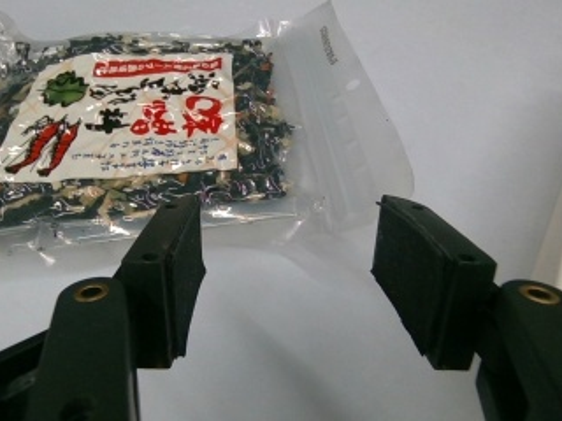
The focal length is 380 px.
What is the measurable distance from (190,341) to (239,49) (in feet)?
0.588

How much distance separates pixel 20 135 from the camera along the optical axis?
0.186m

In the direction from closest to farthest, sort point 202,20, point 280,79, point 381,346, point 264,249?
point 381,346
point 264,249
point 280,79
point 202,20

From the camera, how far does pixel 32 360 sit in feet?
0.208

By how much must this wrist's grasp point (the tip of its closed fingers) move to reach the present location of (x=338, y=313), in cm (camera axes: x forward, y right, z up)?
(4.5, 2.2, -3.3)

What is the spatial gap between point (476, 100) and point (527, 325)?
212mm

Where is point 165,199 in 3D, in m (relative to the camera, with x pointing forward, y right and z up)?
(0.167, -0.052, 0.005)

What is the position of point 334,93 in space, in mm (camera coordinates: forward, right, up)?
(243, 33, 73)

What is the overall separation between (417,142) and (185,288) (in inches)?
6.82

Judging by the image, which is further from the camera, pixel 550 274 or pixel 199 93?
pixel 199 93

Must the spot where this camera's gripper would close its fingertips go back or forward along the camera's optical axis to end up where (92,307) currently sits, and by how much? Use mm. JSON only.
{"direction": "back", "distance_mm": 50}

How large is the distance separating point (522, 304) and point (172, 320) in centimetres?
6.4

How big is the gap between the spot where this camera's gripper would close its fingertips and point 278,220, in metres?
0.071

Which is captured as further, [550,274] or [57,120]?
[57,120]

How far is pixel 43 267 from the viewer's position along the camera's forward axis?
0.548 ft

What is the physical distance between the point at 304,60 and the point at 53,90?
0.160m

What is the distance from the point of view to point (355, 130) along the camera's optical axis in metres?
0.222

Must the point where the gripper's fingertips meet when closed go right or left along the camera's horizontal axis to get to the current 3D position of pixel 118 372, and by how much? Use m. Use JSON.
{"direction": "left", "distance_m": 0.023}

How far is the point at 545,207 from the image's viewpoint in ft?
0.626

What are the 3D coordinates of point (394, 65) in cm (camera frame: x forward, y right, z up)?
(26.2, 7.6, 9.8)

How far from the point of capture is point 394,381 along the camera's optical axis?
0.141 m

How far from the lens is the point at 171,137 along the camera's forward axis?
0.187 metres

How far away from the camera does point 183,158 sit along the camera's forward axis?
0.180 meters

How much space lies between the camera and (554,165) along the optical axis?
208 millimetres

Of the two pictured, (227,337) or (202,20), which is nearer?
(227,337)

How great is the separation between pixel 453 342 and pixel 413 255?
2.0 cm

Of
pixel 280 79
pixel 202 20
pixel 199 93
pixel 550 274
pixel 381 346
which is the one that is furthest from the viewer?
pixel 202 20
